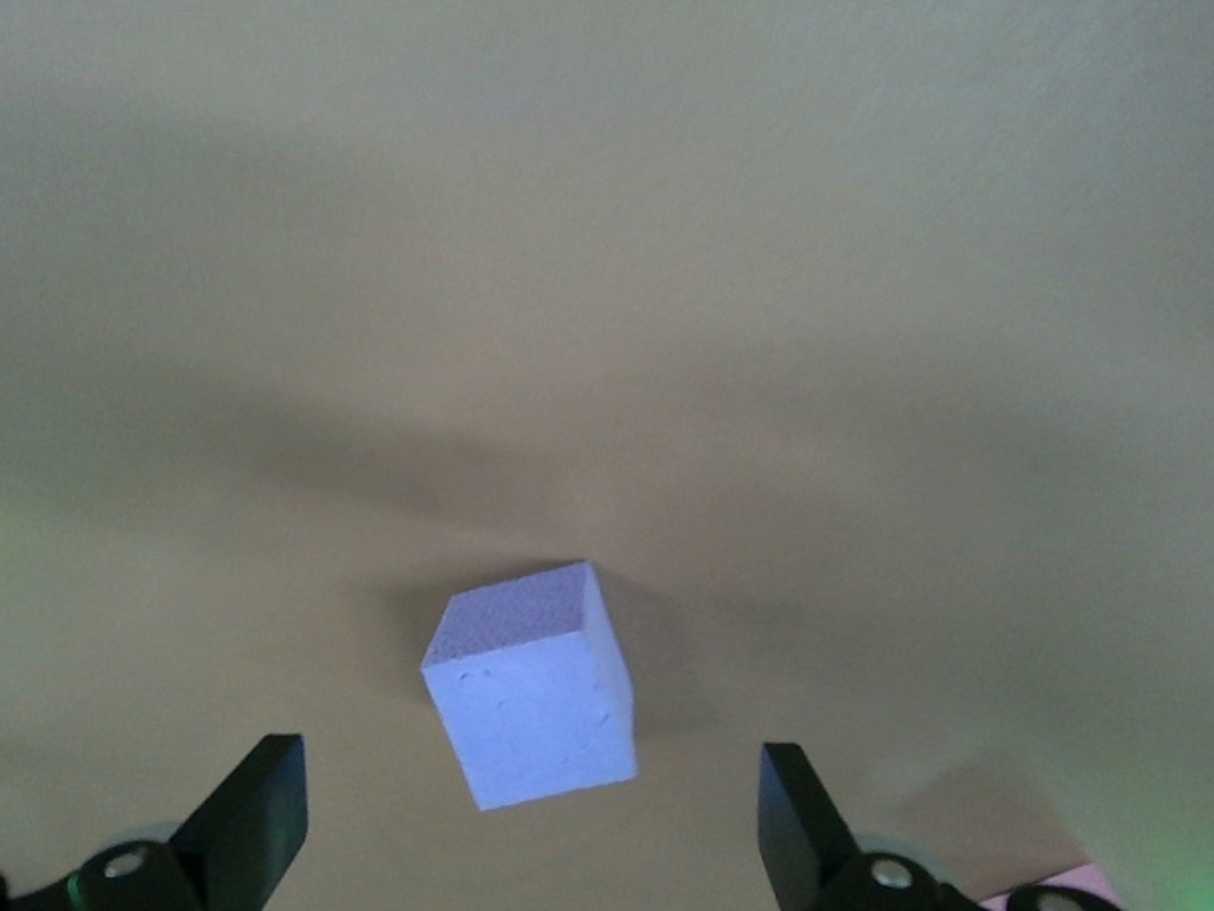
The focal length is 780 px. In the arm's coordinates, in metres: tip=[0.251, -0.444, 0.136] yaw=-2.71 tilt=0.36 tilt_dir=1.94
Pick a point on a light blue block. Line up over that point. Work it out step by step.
Light blue block: pixel (525, 672)
Going straight down, the gripper lands at: (562, 484)
Error right in the image ≈ -0.011 m
Error up in the image ≈ -0.041 m
Image right, in the arm's axes = (cos(yaw), sin(yaw)) = (cos(-2.71), sin(-2.71)) = (-0.908, -0.418)
Image up, in the arm's axes = (-sin(yaw), cos(yaw)) = (0.418, -0.908)
Move = error right × image right + error up × image up = -0.011 × (-0.908, -0.418) + (-0.041) × (0.418, -0.908) = (-0.007, 0.042) m
Target = tip + move = (0.251, -0.444) + (-0.007, 0.042) = (0.244, -0.402) m
Length of the move = √((-0.007)² + 0.042²) = 0.043 m
Lined up already (within 0.02 m)? 0.043 ≥ 0.02, so no
